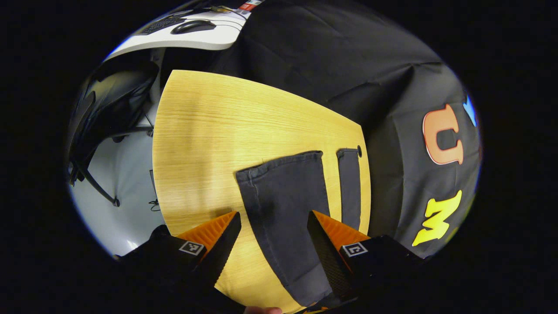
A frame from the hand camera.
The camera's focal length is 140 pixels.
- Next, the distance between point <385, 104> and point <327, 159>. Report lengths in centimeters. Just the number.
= 56.0
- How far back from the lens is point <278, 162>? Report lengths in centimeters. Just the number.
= 20.8
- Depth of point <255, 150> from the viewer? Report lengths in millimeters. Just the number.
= 187
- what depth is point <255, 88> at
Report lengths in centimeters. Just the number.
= 20.1
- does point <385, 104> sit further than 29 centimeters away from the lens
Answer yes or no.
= Yes
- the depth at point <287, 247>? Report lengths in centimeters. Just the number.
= 19.3
